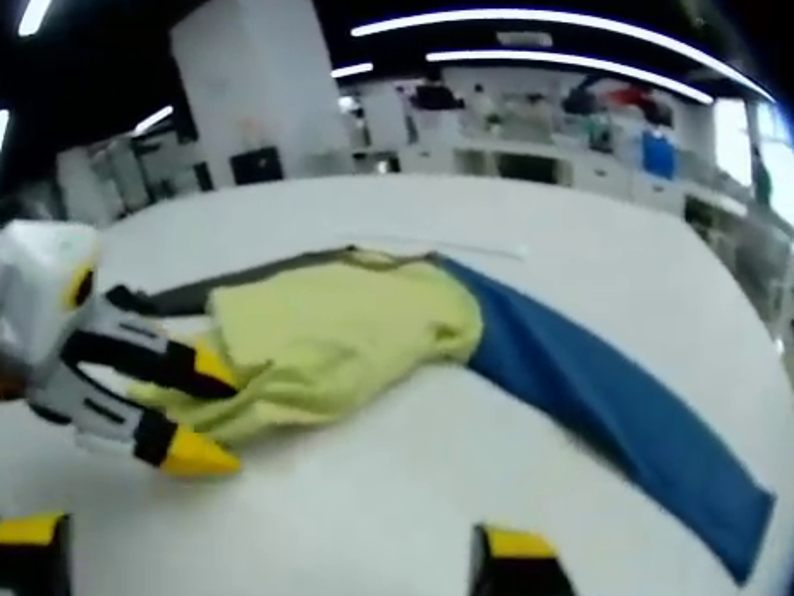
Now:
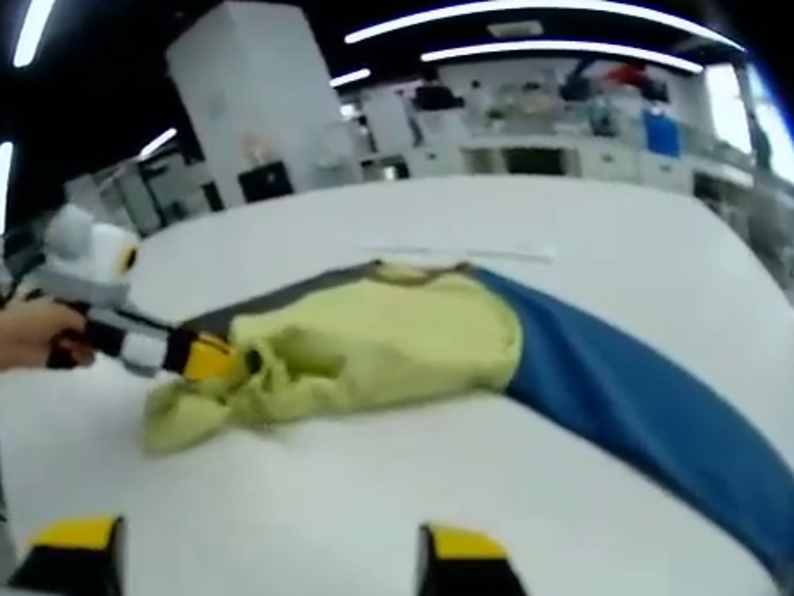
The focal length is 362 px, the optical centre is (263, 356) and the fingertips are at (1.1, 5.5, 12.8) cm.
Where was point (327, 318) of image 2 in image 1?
[299, 296]
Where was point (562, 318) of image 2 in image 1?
[523, 308]
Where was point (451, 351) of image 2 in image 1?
[415, 333]
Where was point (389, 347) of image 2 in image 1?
[357, 328]
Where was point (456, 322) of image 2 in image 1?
[420, 306]
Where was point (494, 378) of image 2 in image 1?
[455, 358]
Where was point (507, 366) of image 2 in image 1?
[468, 347]
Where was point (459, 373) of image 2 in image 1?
[423, 354]
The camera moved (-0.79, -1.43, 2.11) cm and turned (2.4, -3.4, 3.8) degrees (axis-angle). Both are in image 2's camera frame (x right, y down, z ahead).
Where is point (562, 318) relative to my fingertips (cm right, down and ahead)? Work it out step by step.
Same point in image 1: (523, 308)
Lens distortion: too large to triangulate
Depth by eye ≈ 22.3 cm
Right of the camera ≈ 24.9 cm
Down from the camera ≈ -3.1 cm
Offset = (right, down, depth) − fingertips = (24.9, -3.1, 22.3) − (1.1, 5.5, 12.8) = (23.8, -8.6, 9.5) cm
Between the fingers? no
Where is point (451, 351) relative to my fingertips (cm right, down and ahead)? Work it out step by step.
Same point in image 1: (415, 333)
Lens distortion: too large to triangulate
Depth by eye ≈ 21.9 cm
Right of the camera ≈ 12.6 cm
Down from the camera ≈ -0.3 cm
Offset = (right, down, depth) − fingertips = (12.6, -0.3, 21.9) − (1.1, 5.5, 12.8) = (11.5, -5.8, 9.1) cm
Between the fingers? no
